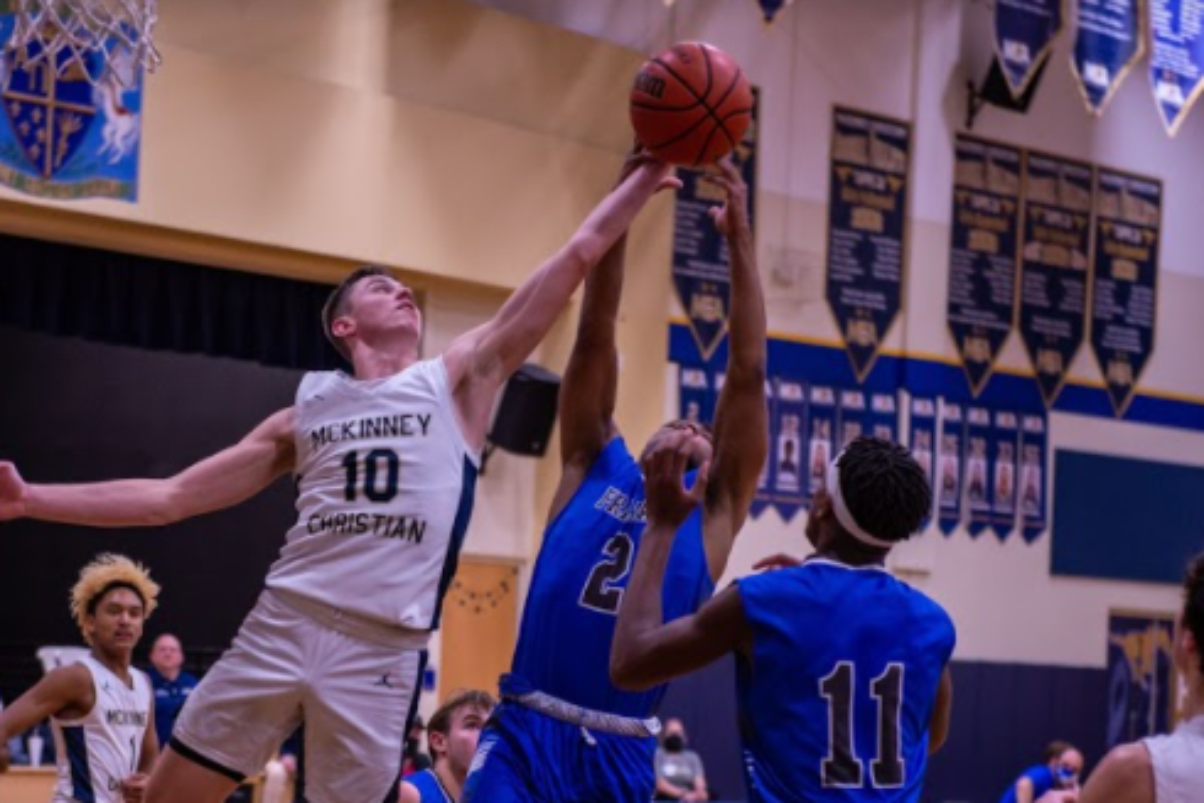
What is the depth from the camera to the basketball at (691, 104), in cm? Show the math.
Edges: (691, 40), (691, 169)
Real size across the line of sight: about 31.0 cm
Size in the image = 169 - 40 = 129 px
Focal length: about 2220 px
Distance = focal length * real size / size in the image = 2220 * 31.0 / 129 = 533.5 cm
